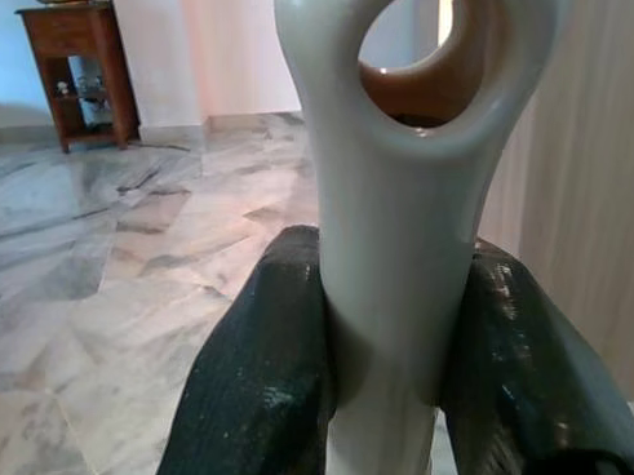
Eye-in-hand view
| estimated depth of pixel (389, 440) | 8.5 cm |
| direct distance pixel (360, 409)–pixel (371, 345) | 1.4 cm |
| 3D distance between pixel (524, 171) and pixel (81, 393) | 101.5 cm |
| greater camera distance (pixel (524, 171), pixel (360, 409)) | Pixel (524, 171) |
